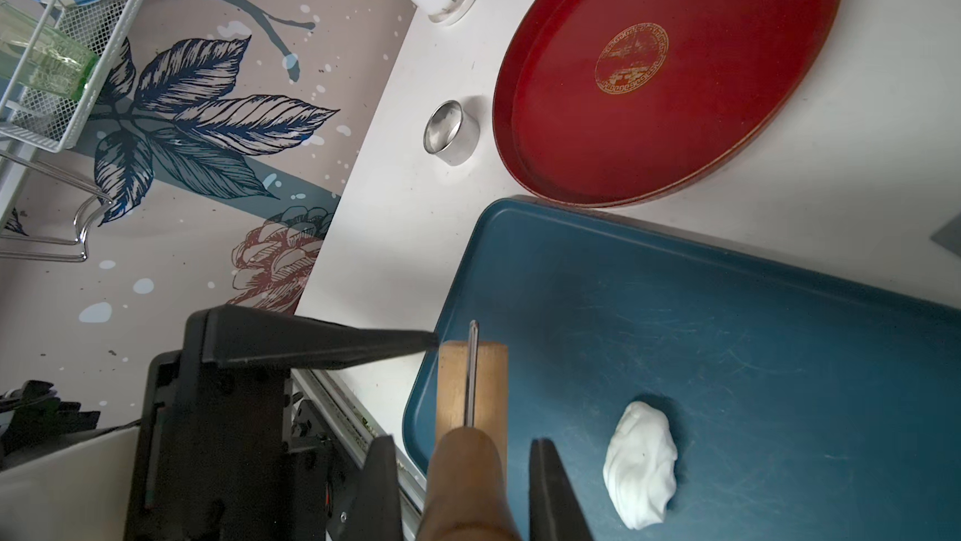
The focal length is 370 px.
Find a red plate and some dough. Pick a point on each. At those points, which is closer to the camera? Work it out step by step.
Red plate: pixel (667, 40), depth: about 33.9 cm
Dough: pixel (642, 450), depth: about 23.9 cm
Depths: 23.9 < 33.9
Closer to the camera: dough
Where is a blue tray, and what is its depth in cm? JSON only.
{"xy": [838, 395], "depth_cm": 20.7}
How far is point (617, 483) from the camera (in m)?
0.245
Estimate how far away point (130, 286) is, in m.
0.566
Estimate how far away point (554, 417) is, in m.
0.304
